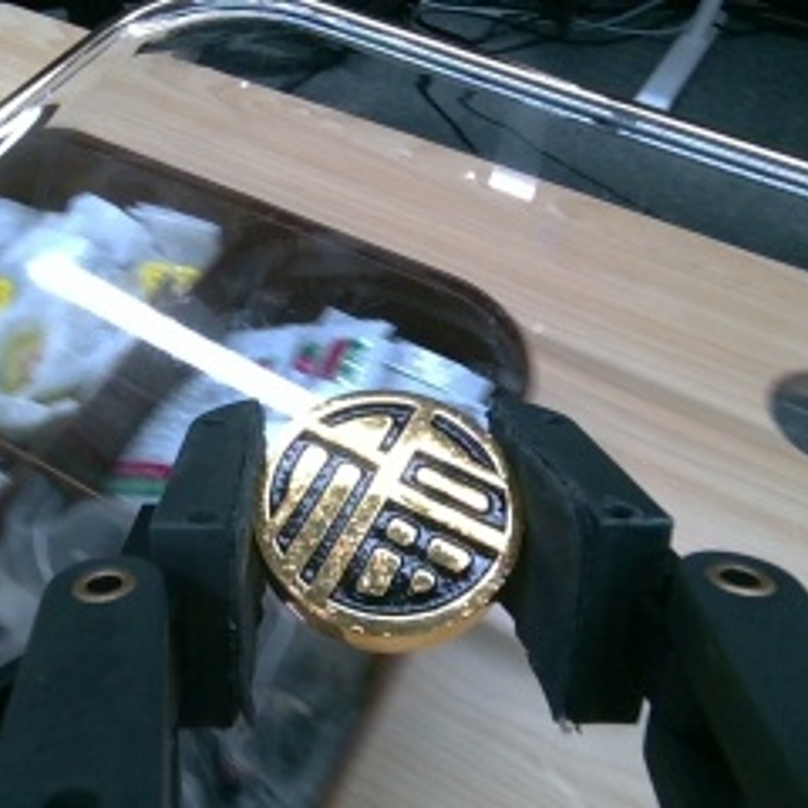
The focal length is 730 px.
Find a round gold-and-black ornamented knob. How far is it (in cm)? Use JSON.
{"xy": [388, 530], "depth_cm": 8.8}
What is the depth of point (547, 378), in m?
0.312
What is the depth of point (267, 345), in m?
0.263
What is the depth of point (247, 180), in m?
0.386
